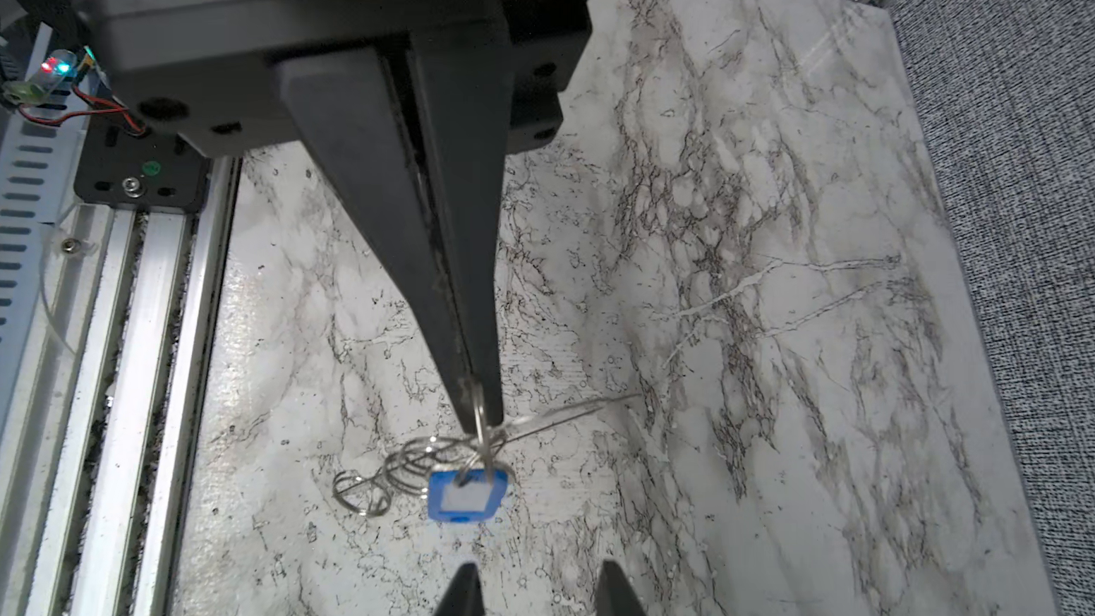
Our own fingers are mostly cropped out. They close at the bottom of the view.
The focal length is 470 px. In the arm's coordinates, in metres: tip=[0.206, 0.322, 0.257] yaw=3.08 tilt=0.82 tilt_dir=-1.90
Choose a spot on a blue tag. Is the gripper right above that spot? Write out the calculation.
Blue tag: at (471, 502)
Spot straight below the gripper: (436, 516)
Offset right in the picture ≈ -0.008 m, ignoring height (the point only appears right of the landing spot because of the viewpoint)
Offset up in the picture ≈ 0.015 m
Picture right, in the arm's axes = (cos(yaw), sin(yaw)) = (cos(3.08), sin(3.08)) = (-0.998, 0.062)
Picture up, in the arm's axes = (-sin(yaw), cos(yaw)) = (-0.062, -0.998)
Move = offset right × picture right + offset up × picture up = -0.008 × (-0.998, 0.062) + 0.015 × (-0.062, -0.998) = (0.007, -0.015) m
Goal = tip + move = (0.206, 0.322) + (0.007, -0.015) = (0.213, 0.307) m
Distance to move = √(0.007² + (-0.015)²) = 0.017 m
Lined up (within 0.02 m)? 0.017 < 0.02, so yes
